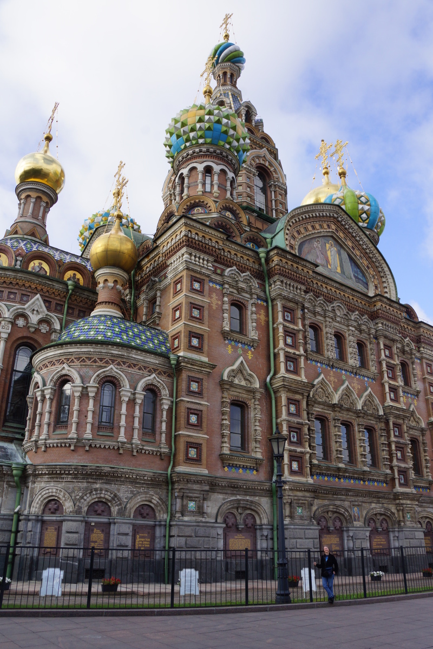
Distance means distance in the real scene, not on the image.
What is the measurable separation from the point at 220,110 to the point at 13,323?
1132 cm

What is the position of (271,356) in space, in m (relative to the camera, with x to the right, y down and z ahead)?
(1.77, 1.04, 17.09)

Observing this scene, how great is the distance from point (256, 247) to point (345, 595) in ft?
40.4

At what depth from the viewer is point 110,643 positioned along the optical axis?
242 inches

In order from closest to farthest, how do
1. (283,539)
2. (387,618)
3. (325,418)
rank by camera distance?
1. (387,618)
2. (283,539)
3. (325,418)

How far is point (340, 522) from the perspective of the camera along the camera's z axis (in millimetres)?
16875

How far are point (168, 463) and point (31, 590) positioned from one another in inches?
186

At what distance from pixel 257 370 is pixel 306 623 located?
30.8ft

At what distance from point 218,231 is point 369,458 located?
9691 mm

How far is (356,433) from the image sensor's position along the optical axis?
18.6 meters

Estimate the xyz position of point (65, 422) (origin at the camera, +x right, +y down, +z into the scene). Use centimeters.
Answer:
(-383, 250, 1345)

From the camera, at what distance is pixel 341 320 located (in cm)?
1984

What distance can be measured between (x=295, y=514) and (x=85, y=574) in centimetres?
624

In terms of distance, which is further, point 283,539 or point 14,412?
point 14,412

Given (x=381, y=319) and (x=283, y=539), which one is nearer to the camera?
(x=283, y=539)

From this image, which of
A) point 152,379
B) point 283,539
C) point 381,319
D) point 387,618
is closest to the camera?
point 387,618

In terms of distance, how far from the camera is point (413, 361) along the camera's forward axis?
22.3 m

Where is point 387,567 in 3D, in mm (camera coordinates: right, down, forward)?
(5325, 7546, 16453)

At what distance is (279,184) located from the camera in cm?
2614

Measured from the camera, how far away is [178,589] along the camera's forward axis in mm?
10680

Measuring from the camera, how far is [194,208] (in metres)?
19.3

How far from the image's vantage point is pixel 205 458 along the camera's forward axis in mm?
14242

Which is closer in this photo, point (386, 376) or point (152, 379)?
point (152, 379)
